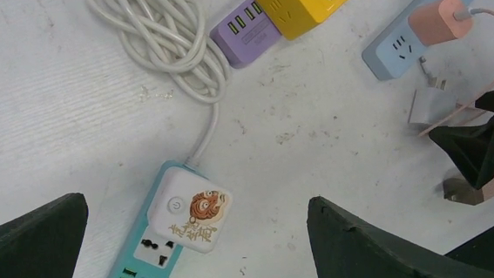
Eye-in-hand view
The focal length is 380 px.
Operator: If the camera panned right, would the teal power strip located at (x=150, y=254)'s distance from the centre of the view grow?
Robot: yes
Operator: Is the pink plug in the direction the gripper goes when it moves right in the camera image?
Robot: yes
Operator: Sweeping a vertical line from the image's left edge toward its right, would it reach the teal power strip before the pink plug?
Robot: yes
